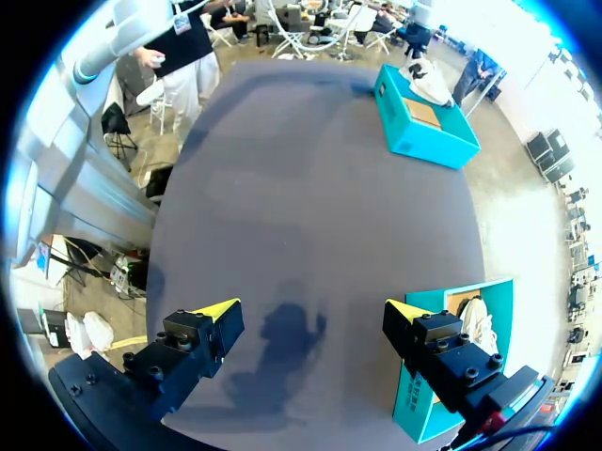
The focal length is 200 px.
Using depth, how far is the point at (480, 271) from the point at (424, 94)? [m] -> 0.56
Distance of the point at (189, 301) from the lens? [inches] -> 14
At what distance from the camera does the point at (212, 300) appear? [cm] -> 37
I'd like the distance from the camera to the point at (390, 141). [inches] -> 21
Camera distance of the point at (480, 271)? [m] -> 0.46
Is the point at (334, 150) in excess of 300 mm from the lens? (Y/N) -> Y
